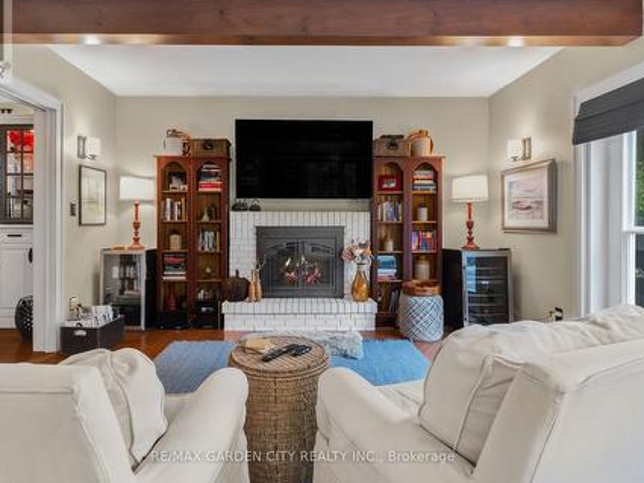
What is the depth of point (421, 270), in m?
4.664
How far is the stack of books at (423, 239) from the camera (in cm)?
470.9
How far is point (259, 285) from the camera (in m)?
4.508
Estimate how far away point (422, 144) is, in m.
4.594
